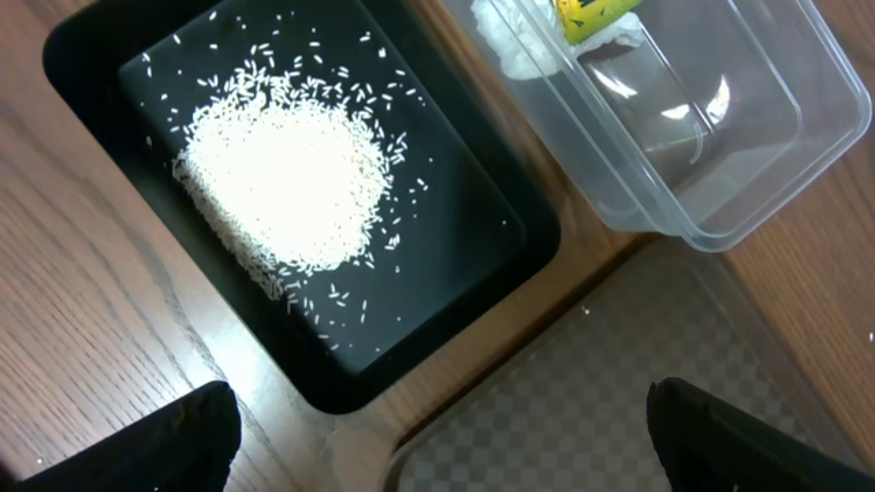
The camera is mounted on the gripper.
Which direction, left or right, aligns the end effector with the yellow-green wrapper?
right
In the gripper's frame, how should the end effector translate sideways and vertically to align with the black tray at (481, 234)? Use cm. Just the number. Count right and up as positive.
(2.8, -5.6)
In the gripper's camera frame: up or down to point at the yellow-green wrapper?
up
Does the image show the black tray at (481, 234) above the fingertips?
yes
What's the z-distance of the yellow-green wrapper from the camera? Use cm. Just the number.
27.4
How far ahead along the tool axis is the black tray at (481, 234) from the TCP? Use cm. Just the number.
21.0
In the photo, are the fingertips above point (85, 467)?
yes
